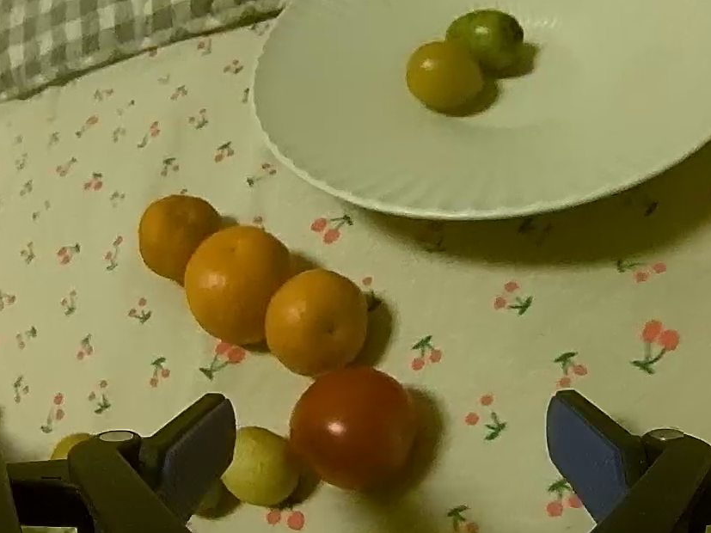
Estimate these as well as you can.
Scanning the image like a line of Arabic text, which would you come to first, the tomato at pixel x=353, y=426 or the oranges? The tomato.
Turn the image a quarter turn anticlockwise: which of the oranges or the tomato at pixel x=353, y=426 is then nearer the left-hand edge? The oranges.
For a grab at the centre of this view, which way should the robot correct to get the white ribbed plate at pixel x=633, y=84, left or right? Right.
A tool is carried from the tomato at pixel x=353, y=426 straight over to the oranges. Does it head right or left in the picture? Left.
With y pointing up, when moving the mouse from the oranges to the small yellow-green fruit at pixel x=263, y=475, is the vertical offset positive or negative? Negative.
